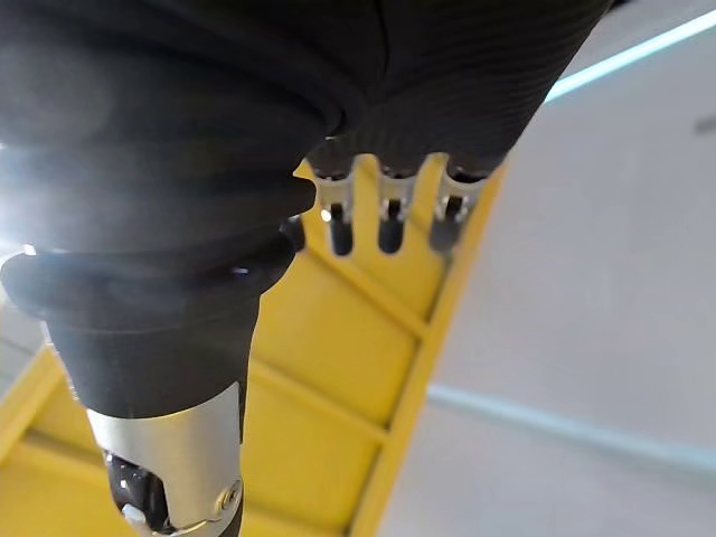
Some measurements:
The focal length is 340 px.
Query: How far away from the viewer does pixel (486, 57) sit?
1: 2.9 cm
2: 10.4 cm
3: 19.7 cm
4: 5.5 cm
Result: 4
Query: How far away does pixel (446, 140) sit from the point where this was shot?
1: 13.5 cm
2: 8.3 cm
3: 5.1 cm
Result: 2
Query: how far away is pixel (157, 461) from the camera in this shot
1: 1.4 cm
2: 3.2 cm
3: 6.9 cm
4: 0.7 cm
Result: 3
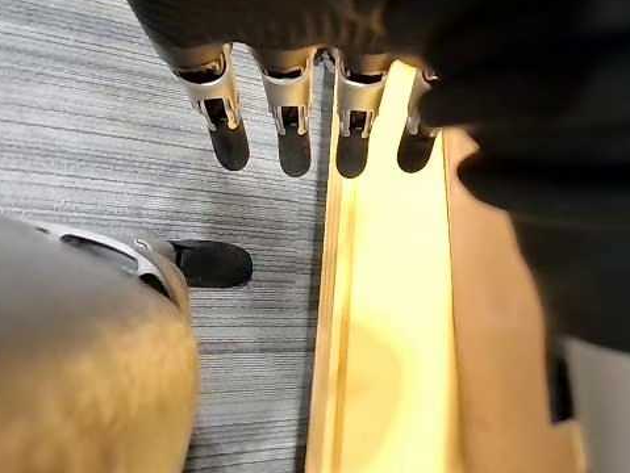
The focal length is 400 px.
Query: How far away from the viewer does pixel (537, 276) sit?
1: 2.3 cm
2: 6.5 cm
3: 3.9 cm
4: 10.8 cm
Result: 2
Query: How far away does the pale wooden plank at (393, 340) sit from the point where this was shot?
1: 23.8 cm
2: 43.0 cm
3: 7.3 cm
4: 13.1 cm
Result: 2
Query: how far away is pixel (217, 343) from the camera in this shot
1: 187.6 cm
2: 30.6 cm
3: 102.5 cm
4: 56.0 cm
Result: 4
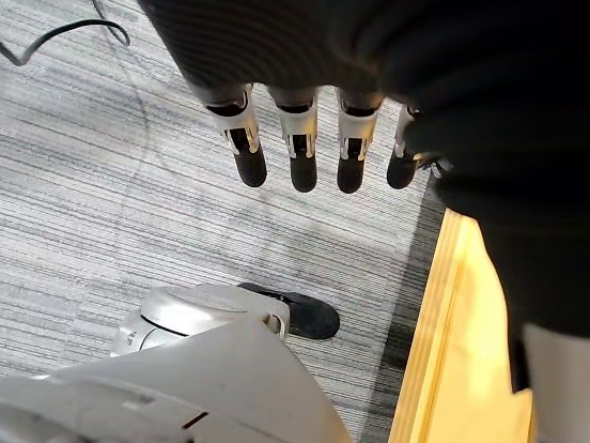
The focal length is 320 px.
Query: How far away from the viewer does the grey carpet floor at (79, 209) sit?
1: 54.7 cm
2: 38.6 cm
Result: 1
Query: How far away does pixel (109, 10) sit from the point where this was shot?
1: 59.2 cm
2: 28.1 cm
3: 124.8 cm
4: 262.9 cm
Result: 1
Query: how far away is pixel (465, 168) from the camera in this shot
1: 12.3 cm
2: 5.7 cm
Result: 2
